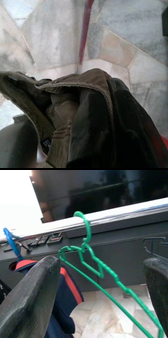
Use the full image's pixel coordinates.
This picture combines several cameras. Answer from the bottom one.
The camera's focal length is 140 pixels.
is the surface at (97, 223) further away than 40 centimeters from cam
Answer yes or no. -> No.
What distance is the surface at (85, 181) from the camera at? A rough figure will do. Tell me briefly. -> 87 centimeters or so.
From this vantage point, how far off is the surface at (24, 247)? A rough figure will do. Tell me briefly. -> Around 92 centimeters.
